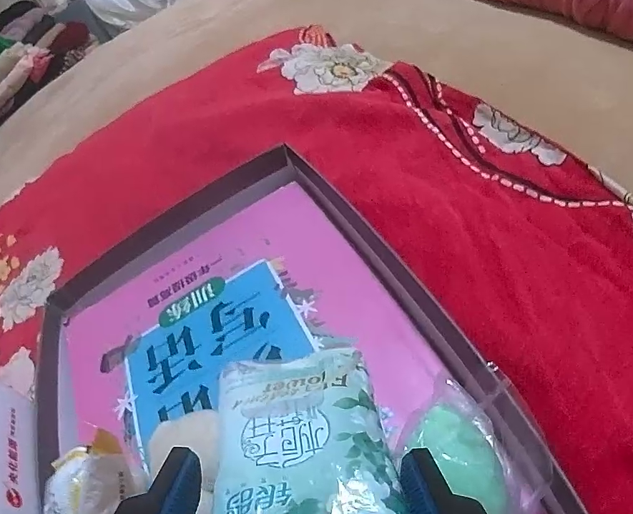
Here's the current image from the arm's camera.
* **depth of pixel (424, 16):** 0.53 m
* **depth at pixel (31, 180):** 0.59 m
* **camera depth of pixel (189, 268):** 0.31 m
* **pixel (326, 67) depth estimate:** 0.44 m
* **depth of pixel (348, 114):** 0.35 m
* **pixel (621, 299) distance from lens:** 0.18 m
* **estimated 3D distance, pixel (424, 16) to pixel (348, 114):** 0.31 m
